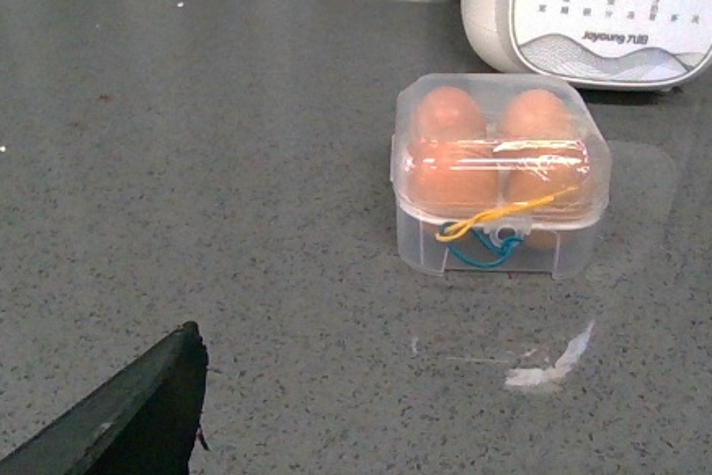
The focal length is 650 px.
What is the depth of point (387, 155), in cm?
41.0
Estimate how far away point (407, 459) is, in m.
0.224
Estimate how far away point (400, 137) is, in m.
0.309
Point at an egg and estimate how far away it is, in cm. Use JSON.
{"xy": [448, 115], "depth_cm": 32.3}
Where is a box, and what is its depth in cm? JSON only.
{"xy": [502, 164], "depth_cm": 28.7}
